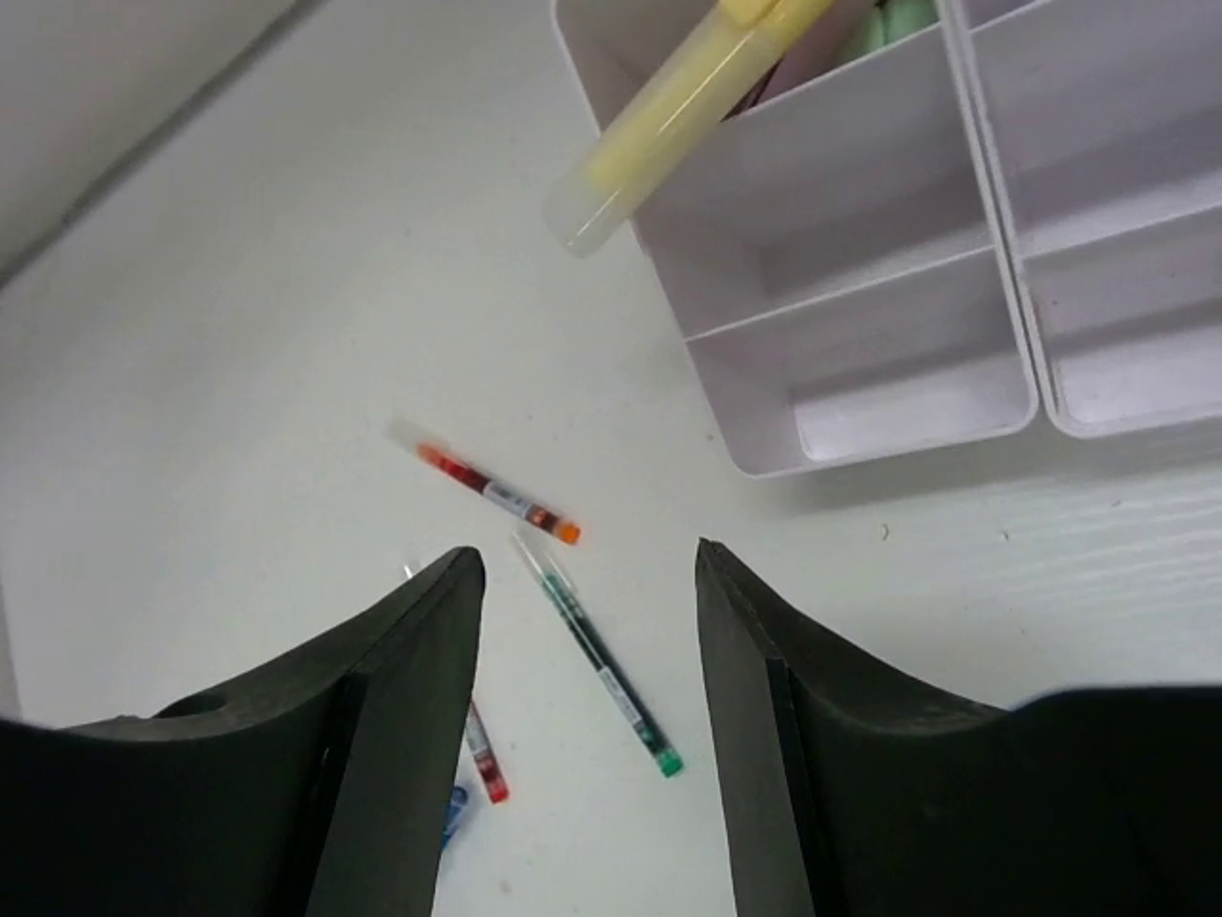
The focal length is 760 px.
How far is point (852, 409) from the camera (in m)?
0.298
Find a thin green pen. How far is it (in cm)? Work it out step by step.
Pixel: (541, 564)
Edge pixels: (522, 534), (675, 772)
Apparent size = √((675 - 522)² + (772 - 534)²) = 283 px
Real size ≈ 13.8 cm
Distance = focal length · real size / apparent size = 760 · 13.8 / 283 = 37.1 cm
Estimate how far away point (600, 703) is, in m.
0.375
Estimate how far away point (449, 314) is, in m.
0.415
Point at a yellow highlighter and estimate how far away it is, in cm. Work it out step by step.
Pixel: (745, 37)
Edge pixels: (653, 77), (709, 131)
Apparent size = √((709 - 653)² + (131 - 77)²) = 78 px
Real size ≈ 2.1 cm
Distance = focal length · real size / apparent size = 760 · 2.1 / 78 = 20.5 cm
